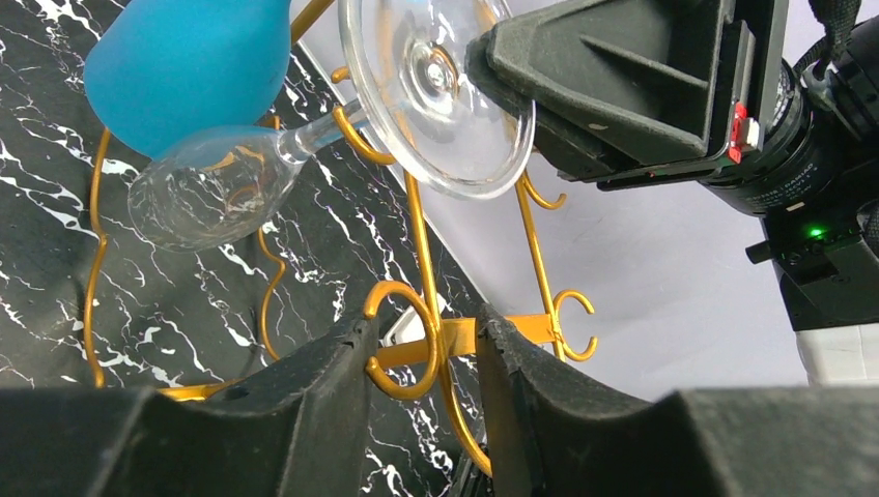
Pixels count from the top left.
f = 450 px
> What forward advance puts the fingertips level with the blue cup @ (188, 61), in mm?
122 millimetres
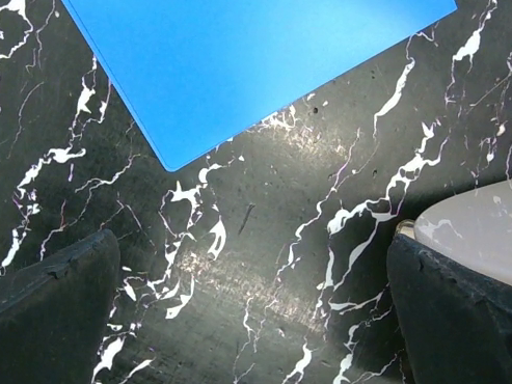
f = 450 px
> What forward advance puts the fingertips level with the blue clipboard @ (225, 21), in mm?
191 millimetres
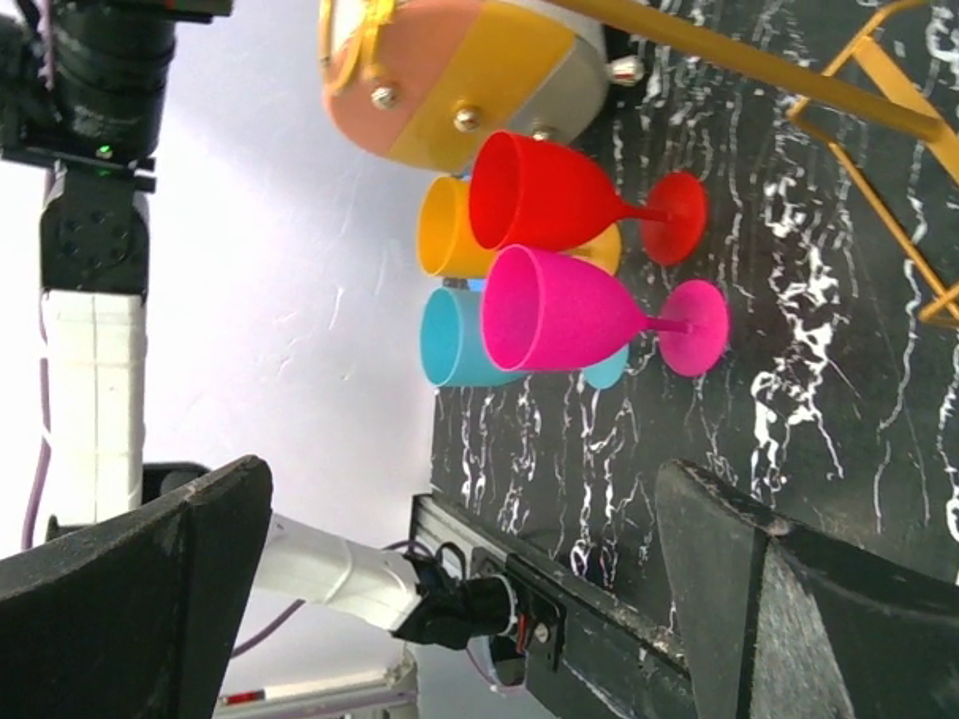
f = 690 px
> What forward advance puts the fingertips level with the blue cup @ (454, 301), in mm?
339 millimetres
